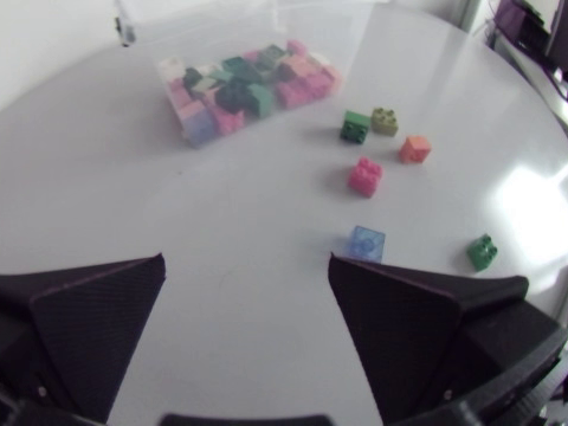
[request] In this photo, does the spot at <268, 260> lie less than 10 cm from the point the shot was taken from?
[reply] No
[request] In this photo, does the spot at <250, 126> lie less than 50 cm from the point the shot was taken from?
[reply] Yes
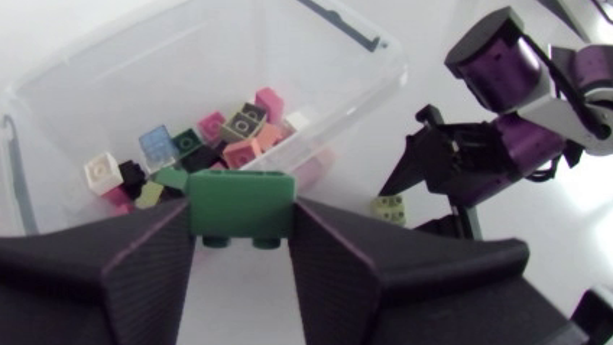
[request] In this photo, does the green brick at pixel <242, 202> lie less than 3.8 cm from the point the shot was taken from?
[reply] No
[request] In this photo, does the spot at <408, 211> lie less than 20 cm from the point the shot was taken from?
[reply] No
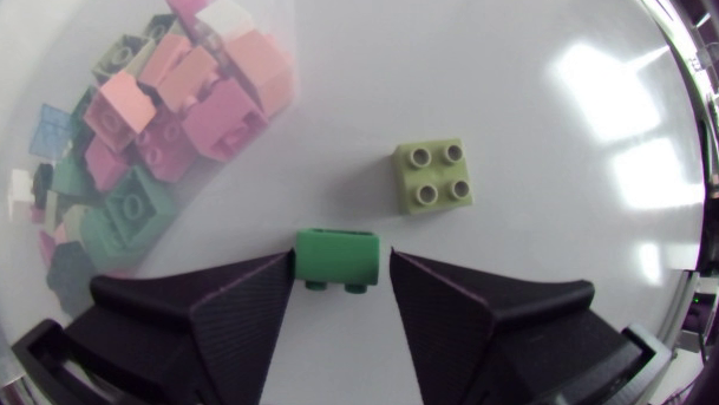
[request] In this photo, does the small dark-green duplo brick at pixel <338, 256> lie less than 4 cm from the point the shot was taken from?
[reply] No
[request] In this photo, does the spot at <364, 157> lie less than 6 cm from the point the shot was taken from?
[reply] No
